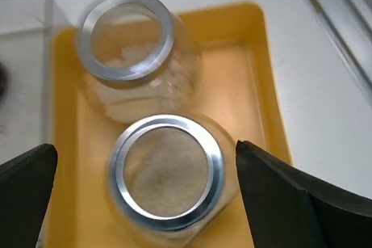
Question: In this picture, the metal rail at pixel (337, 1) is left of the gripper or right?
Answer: right

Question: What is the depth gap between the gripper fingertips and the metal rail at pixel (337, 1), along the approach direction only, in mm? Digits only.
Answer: 195

